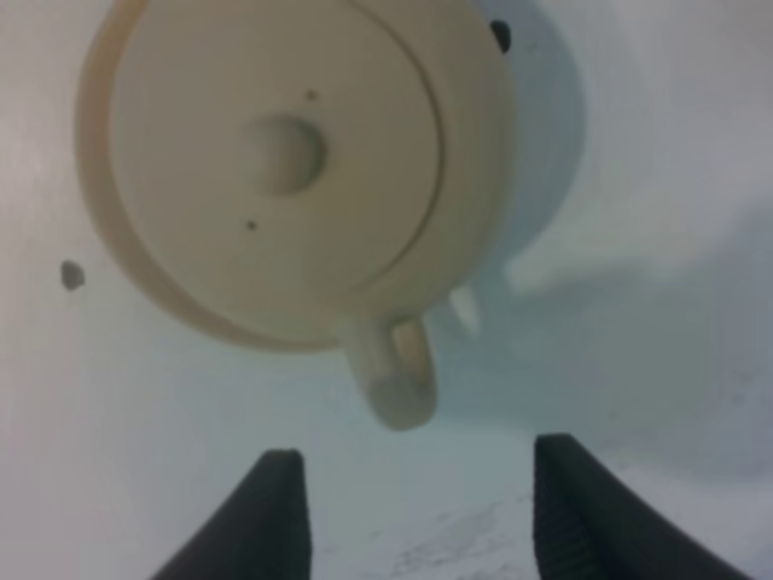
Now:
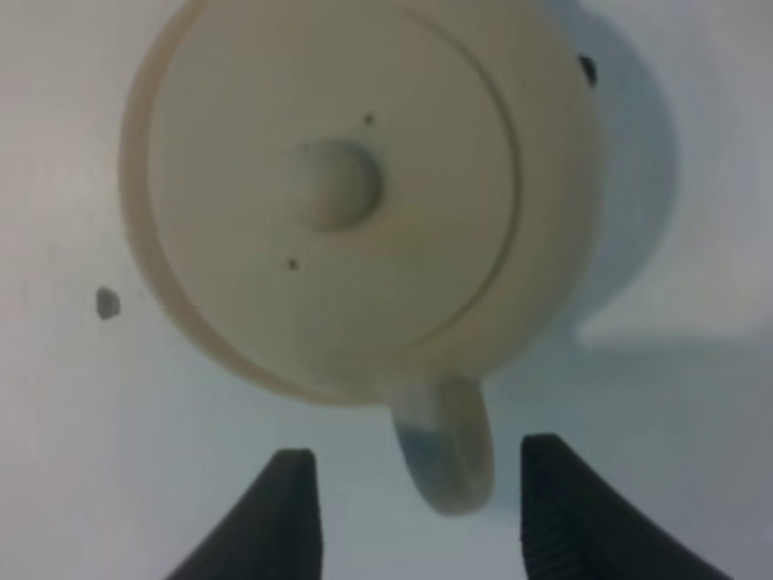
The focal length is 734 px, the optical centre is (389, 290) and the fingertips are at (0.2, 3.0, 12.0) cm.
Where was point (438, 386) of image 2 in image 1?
[383, 320]
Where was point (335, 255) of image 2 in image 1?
[290, 212]
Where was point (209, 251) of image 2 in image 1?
[174, 217]
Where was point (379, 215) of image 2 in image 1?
[324, 178]
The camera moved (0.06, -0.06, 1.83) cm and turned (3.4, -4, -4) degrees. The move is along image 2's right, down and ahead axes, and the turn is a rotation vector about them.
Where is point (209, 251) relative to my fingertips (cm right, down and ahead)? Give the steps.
Match in image 1: (174, 217)
Lens distortion: small, but there's too little parallax to triangulate reliably
Depth by eye ≈ 13.3 cm
Right of the camera = (x - centre x) * depth / focal length = (209 - 389) * 13.3 / 734 = -3.3 cm
Down from the camera = (y - centre y) * depth / focal length = (251 - 290) * 13.3 / 734 = -0.7 cm
From the fingertips = (right, down, depth) - fingertips = (-3.3, -0.7, 13.3) - (0.2, 3.0, 12.0) = (-3.5, -3.7, 1.3) cm
Between the fingers? no
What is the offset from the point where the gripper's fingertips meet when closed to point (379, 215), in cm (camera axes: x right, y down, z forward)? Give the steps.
Match in image 1: (324, 178)
Lens distortion: small
Without the rotation = (324, 178) rotated by (-3.4, 4, 4) degrees = (382, 220)
Shift in y = 220 - 215 = 5 px, too small to triangulate
Depth by eye ≈ 12.5 cm
Right of the camera = (x - centre x) * depth / focal length = (379 - 389) * 12.5 / 734 = -0.2 cm
Down from the camera = (y - centre y) * depth / focal length = (215 - 290) * 12.5 / 734 = -1.3 cm
From the fingertips = (right, down, depth) - fingertips = (-0.2, -1.3, 12.5) - (0.2, 3.0, 12.0) = (-0.4, -4.3, 0.5) cm
Between the fingers? no
